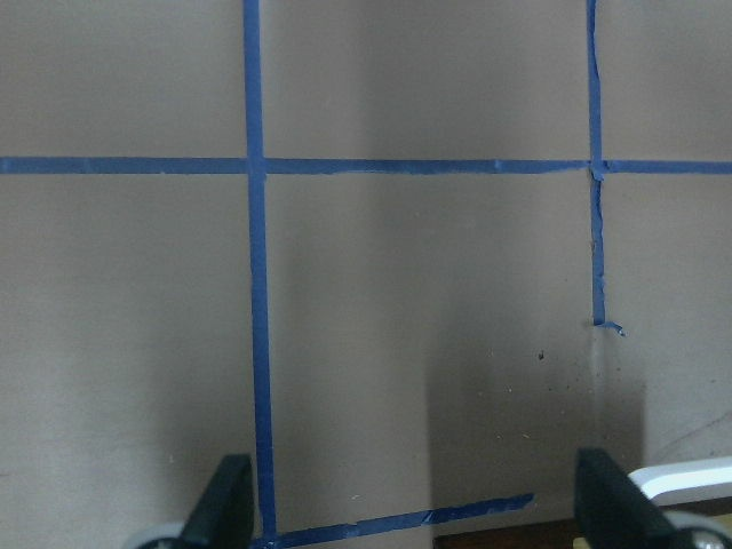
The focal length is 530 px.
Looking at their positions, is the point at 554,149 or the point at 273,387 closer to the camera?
the point at 273,387

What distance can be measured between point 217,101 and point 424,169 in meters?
0.118

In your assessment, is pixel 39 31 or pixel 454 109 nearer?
pixel 39 31

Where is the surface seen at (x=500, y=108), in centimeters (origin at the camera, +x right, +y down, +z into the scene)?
(7.7, -9.9, 31.2)

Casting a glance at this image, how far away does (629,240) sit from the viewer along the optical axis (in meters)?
0.340

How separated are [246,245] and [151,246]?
4.7cm

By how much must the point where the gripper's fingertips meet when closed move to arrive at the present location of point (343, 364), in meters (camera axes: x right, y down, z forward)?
(-0.027, -0.008, 0.141)

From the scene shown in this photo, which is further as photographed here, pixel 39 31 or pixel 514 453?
pixel 514 453

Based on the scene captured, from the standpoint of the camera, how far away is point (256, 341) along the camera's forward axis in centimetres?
28.8

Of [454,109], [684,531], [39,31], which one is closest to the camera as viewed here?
[684,531]

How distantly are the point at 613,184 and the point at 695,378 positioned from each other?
0.485 feet

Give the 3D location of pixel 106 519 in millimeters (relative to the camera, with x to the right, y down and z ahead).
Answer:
(-137, 127, 276)

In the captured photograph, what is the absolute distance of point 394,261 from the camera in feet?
0.994

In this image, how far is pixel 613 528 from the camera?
12.2cm

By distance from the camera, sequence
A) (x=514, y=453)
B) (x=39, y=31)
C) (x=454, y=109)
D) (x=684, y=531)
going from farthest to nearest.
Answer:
1. (x=514, y=453)
2. (x=454, y=109)
3. (x=39, y=31)
4. (x=684, y=531)

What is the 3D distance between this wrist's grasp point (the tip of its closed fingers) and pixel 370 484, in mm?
164

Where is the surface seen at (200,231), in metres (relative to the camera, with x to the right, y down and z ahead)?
(-0.088, -0.023, 0.276)

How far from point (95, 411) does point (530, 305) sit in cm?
25.0

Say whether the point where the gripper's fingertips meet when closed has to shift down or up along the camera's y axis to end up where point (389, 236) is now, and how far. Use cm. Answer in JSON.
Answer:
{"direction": "up", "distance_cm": 8.0}

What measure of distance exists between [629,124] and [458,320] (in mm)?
166

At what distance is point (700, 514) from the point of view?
369 millimetres

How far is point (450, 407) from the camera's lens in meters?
0.319

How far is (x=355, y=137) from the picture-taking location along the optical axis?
0.292m

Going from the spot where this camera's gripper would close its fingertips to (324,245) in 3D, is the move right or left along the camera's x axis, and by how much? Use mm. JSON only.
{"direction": "left", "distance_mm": 37}

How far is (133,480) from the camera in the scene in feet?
0.912

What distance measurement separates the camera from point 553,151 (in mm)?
322

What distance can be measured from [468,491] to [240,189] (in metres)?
0.225
